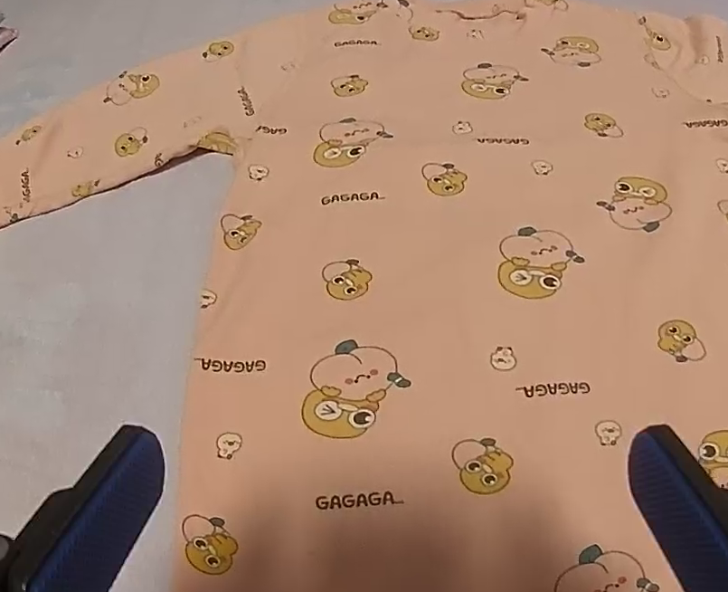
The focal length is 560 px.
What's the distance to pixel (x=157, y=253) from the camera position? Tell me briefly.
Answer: Somewhere near 31.1 centimeters.
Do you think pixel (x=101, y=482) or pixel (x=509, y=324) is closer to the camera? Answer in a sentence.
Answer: The closer one is pixel (x=101, y=482).
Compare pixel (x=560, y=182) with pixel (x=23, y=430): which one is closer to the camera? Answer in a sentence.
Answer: The closer one is pixel (x=23, y=430).
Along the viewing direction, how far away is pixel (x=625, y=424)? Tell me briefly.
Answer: 22.7 centimeters from the camera.
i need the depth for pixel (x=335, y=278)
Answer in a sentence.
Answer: Pixel (x=335, y=278) sits about 28.4 centimeters away.
